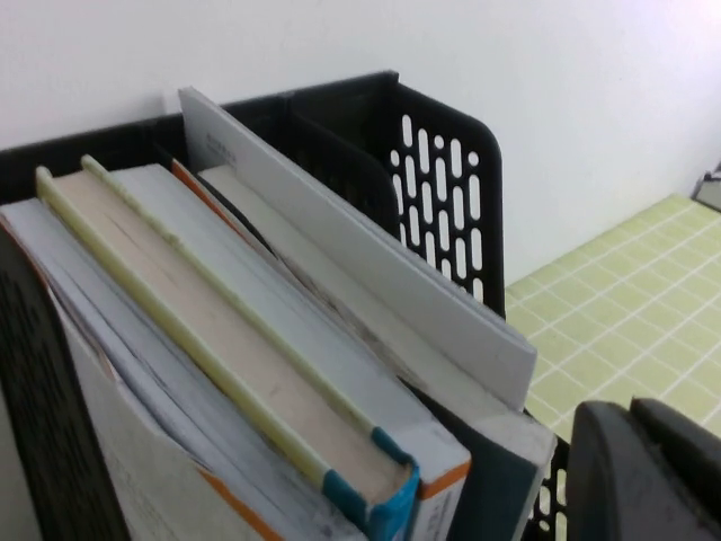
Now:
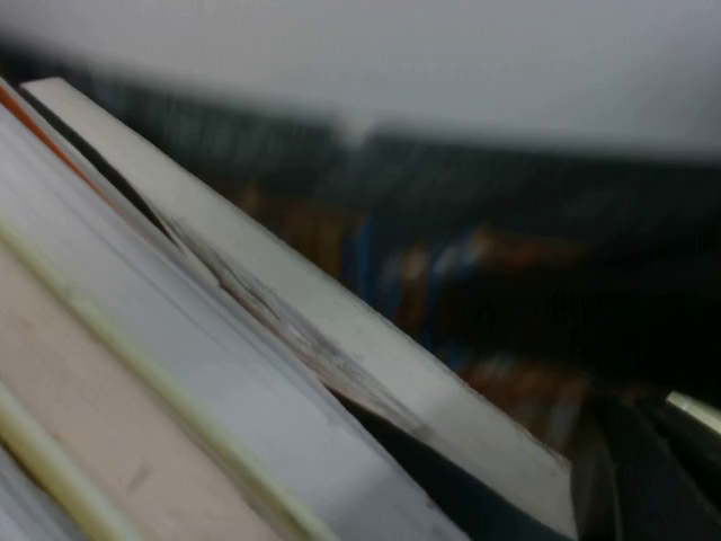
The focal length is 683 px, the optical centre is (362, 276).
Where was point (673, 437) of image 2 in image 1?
on the gripper
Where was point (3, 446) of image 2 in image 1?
[208, 377]
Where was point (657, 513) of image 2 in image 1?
on the gripper
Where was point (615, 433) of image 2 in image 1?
on the gripper
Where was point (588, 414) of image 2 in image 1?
on the gripper
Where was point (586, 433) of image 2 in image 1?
on the gripper
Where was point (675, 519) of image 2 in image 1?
on the gripper
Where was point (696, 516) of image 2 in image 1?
on the gripper
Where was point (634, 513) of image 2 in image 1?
on the gripper
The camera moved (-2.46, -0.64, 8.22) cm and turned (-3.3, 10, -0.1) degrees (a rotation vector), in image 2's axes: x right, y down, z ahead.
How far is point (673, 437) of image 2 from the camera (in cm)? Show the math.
In image 1: it moves with the camera, so can't triangulate
Estimated depth ≈ 9.8 cm
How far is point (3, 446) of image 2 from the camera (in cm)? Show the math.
In image 1: (208, 377)
Lens distortion: small
Corrected for the turn = (208, 377) rotated by (3.3, -10, 0.1) degrees = (78, 341)
Shift in y = 341 − 446 = -105 px
Pixels from centre = 341 − 276 = 65 px
Depth = (focal length × move down − pixels from centre × move ahead) ÷ shift = (683 × (-0.64) − 65 × 8.22) ÷ (-105) = (-437.12 − 534.3) ÷ (-105) = -971.42 ÷ (-105) = 9.3 cm
